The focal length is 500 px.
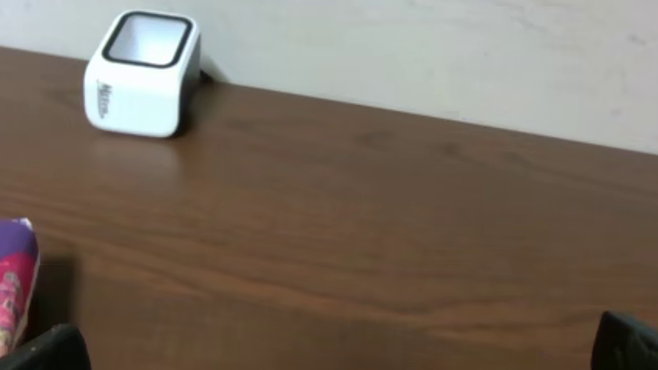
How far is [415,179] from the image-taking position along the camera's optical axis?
480mm

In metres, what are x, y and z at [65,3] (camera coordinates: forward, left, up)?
(0.583, 0.309, 0.213)

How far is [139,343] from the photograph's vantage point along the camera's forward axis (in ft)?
0.937

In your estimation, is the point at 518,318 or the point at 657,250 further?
the point at 657,250

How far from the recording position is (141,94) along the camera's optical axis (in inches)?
17.87

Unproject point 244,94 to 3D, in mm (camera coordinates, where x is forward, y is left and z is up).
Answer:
(595, 101, 107)

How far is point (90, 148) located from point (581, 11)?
52.1cm

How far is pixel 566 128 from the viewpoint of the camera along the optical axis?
1.991ft

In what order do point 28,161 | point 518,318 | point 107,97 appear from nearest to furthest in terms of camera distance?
1. point 518,318
2. point 28,161
3. point 107,97

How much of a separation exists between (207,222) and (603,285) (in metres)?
0.310

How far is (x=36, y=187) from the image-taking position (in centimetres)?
39.3

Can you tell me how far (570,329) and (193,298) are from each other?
0.254 m

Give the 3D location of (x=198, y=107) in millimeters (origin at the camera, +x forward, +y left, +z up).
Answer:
(551, 144, 86)

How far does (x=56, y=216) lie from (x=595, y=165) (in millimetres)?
541

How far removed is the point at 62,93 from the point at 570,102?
22.68 inches

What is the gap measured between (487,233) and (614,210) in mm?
158

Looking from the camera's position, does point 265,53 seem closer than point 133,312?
No

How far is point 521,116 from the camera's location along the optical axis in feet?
1.980

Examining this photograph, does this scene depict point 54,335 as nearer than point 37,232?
Yes

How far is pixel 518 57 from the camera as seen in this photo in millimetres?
567

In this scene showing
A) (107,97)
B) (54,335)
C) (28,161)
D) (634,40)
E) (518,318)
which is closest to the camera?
(54,335)

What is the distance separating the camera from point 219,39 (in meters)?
0.588

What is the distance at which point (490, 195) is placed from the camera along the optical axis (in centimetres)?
47.7
